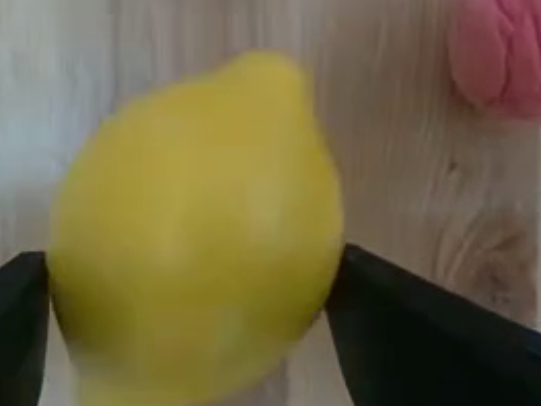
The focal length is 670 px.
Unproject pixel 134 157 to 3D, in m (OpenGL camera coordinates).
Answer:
(-0.020, 0.006, -0.095)

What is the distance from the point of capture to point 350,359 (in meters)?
0.10

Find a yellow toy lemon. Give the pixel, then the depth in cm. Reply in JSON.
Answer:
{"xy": [198, 242], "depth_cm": 9.0}

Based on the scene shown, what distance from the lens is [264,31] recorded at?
124mm

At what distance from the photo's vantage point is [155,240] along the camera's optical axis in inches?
3.53

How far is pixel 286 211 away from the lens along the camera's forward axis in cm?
9.7

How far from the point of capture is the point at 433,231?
0.13 metres

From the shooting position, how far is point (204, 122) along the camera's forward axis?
9.8cm

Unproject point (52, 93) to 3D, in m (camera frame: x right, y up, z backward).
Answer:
(-0.041, 0.021, -0.122)

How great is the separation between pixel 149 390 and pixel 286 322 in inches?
0.86

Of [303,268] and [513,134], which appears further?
[513,134]

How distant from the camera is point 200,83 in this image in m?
0.11

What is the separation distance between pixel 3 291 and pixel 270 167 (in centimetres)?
4.1

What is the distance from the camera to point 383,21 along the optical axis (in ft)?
0.41

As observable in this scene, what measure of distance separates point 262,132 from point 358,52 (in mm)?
36

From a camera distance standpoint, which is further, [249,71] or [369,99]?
[369,99]

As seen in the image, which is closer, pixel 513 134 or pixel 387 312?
pixel 387 312
